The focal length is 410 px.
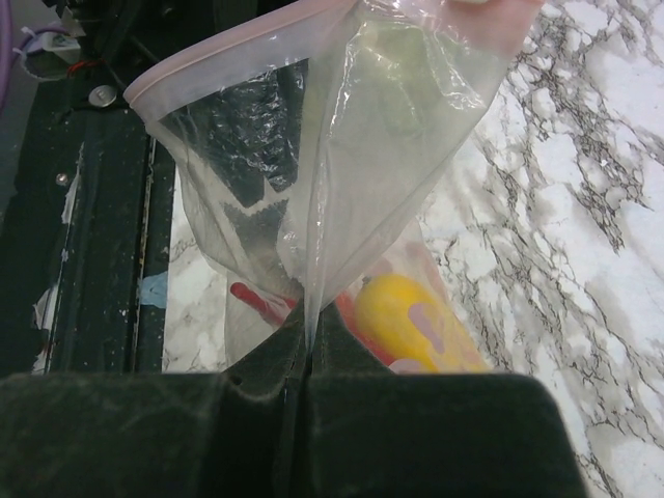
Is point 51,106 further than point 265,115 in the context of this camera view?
Yes

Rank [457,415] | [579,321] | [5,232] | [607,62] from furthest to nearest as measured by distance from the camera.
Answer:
[607,62], [5,232], [579,321], [457,415]

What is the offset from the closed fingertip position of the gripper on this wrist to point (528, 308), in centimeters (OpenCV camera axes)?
(15.9, 2.6, 17.1)

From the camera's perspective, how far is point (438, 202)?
14.25 inches

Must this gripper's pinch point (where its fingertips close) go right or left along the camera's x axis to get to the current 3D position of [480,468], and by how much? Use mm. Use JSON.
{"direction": "right", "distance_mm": 17}

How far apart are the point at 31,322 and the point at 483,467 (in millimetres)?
398

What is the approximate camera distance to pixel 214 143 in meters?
0.159

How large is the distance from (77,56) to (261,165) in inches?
17.05

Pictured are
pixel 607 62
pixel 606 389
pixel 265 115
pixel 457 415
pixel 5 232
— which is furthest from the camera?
pixel 607 62

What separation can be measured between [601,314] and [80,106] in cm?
52.6

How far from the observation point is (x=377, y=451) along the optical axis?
1.19 inches

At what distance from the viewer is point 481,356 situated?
30.6 centimetres

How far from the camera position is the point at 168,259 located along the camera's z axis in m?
0.355

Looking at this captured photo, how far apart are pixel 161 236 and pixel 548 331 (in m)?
0.334

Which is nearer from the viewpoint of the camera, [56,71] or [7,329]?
[7,329]

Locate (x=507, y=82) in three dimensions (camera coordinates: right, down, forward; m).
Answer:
(0.178, -0.174, 0.416)

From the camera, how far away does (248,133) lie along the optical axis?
15.5 cm

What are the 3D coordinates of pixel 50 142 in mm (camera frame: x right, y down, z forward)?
(-285, -109, 404)

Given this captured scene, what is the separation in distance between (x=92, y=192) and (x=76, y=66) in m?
0.169

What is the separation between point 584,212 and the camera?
0.352 m

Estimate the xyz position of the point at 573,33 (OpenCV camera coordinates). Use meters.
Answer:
(0.262, -0.239, 0.442)

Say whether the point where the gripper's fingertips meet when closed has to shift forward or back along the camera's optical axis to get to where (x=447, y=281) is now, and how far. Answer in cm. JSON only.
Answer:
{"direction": "forward", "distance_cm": 18.2}

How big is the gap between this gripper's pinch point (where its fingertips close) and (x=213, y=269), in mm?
215

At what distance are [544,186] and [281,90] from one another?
11.79 inches

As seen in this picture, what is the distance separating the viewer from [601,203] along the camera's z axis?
13.98 inches

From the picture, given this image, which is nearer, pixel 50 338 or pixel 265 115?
pixel 265 115

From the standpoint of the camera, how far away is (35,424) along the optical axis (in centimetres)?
3.2
